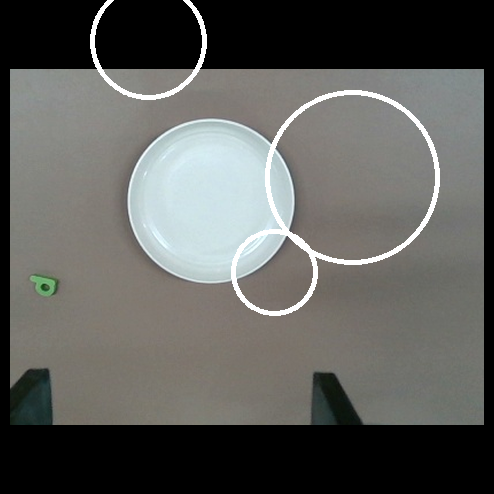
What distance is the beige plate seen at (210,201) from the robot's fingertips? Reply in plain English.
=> Distance from the fingertips to the beige plate seen at (210,201): 394 millimeters.
